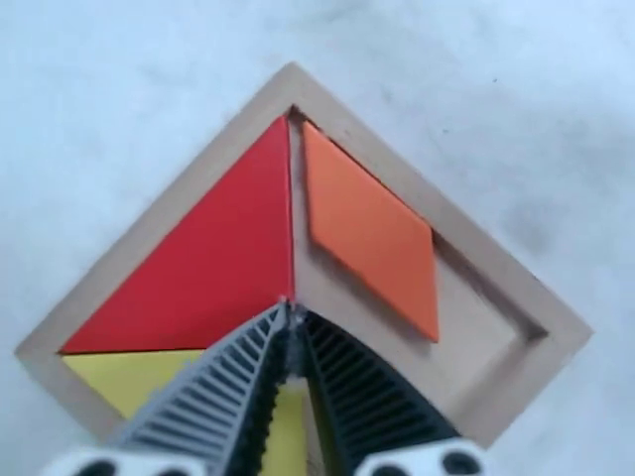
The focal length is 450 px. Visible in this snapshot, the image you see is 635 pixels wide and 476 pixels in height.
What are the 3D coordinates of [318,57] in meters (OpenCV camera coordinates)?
(0.003, -0.050, 0.128)

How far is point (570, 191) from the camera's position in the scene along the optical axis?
5.07 inches

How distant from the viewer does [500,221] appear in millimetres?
129

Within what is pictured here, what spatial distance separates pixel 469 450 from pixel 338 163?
7.6 cm

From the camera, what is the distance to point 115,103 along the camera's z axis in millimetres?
130

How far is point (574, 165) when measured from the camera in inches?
5.06

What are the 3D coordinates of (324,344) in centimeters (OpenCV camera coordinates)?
(0.4, 2.8, 11.1)

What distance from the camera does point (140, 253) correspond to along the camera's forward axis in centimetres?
12.7

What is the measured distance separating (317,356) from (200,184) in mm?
58

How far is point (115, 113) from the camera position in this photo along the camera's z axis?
0.425 feet

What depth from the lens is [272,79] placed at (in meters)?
0.128

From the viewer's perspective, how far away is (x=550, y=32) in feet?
0.418

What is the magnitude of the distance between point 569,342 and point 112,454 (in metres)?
0.120

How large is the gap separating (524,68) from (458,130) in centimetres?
2.5

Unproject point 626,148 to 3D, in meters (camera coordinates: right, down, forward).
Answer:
(0.091, -0.024, 0.128)

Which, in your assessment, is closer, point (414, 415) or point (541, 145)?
point (414, 415)

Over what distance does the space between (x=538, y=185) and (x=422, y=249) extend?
0.127 ft

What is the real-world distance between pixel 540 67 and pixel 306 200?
0.249ft

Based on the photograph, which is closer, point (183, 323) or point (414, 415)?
point (414, 415)

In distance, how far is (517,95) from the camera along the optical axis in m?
0.128

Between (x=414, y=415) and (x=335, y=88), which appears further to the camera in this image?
(x=335, y=88)
